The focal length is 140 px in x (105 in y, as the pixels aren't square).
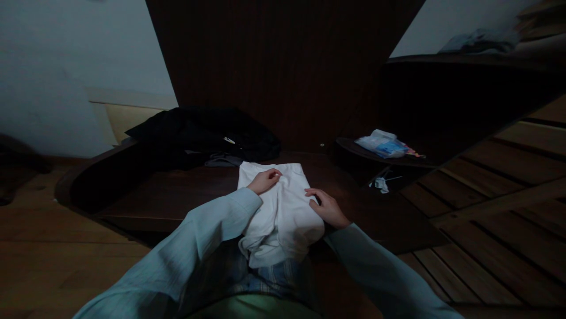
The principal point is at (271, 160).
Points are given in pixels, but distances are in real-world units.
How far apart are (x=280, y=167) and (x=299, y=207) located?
185 mm

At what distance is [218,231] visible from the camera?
270mm

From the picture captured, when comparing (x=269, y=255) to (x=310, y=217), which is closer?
(x=310, y=217)

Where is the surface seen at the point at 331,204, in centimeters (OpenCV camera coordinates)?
(14.7, 14.4, 33.6)

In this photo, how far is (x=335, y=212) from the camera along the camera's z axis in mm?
325

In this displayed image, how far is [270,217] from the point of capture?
0.327 meters

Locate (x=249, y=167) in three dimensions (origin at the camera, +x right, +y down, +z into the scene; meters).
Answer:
(-0.075, 0.031, 0.471)

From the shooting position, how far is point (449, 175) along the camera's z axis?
64.3cm

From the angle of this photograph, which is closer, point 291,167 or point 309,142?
point 291,167

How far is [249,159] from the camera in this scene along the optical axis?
53.8cm

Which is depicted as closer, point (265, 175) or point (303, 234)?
point (303, 234)

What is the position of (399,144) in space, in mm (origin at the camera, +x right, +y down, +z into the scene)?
(442, -71, 470)

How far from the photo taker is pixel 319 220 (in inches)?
13.21

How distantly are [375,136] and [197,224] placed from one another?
0.658 metres

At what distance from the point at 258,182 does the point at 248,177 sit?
77mm

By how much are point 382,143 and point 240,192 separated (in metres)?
0.529

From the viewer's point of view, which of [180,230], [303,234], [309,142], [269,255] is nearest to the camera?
[180,230]

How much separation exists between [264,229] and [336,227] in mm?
162

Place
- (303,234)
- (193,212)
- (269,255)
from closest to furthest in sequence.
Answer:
(193,212) → (303,234) → (269,255)

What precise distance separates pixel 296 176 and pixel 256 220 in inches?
9.11

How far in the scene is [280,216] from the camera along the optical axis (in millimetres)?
331

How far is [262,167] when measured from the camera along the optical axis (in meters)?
0.486

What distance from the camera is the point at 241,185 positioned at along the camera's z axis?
0.421 meters
